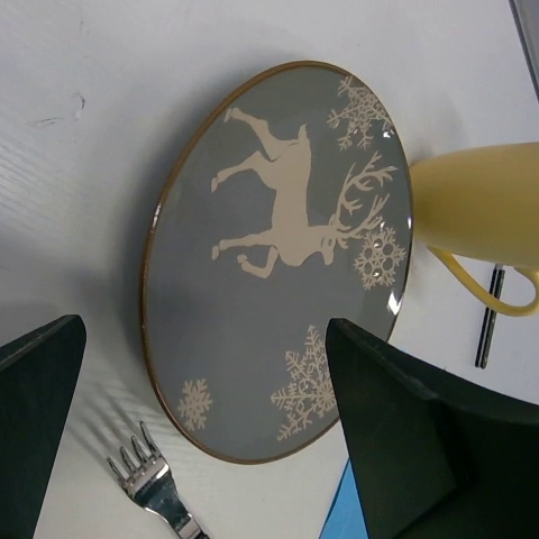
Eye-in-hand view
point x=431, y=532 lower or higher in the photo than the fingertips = Lower
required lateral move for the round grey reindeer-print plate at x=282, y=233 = Right
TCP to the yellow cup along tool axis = 0.118 metres
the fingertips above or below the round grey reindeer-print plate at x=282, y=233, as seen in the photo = Below
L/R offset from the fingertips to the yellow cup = 0.173 metres right
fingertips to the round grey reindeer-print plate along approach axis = 0.090 metres
